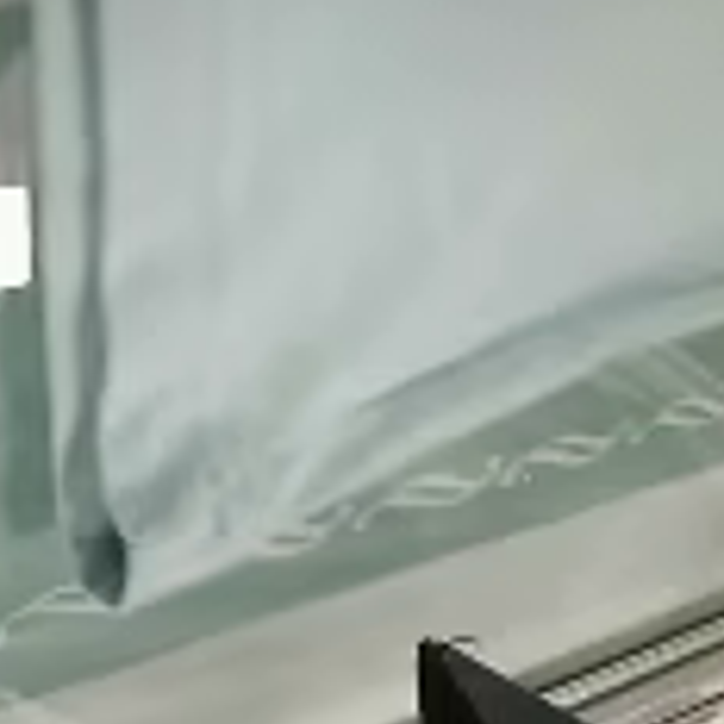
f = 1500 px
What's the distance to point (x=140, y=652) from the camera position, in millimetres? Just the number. 266
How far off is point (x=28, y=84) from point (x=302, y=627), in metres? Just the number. 0.141
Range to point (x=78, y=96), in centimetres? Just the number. 19.1
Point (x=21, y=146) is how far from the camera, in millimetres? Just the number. 190
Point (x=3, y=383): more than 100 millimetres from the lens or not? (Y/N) Y
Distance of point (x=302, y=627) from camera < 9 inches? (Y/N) N
